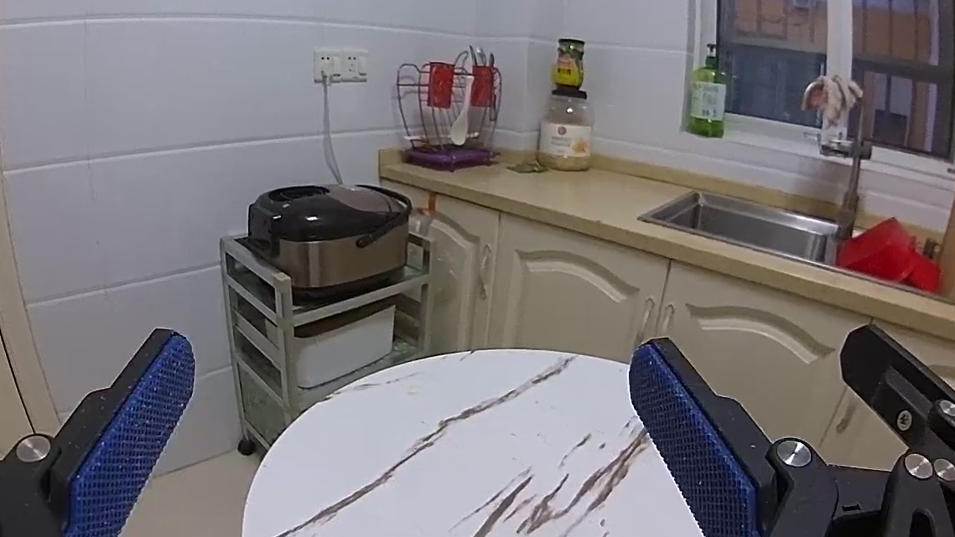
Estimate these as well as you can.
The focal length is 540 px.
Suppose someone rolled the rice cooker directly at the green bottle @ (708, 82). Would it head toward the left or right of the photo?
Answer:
right
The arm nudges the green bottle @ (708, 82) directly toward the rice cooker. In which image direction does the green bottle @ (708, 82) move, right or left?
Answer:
left
